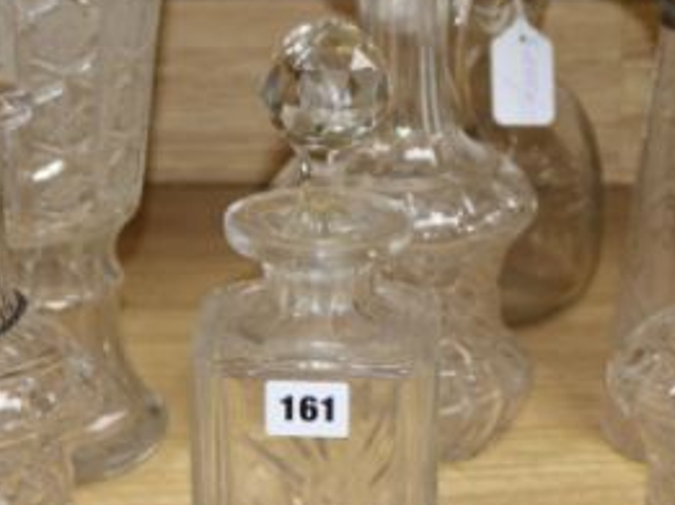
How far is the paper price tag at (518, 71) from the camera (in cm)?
120.6
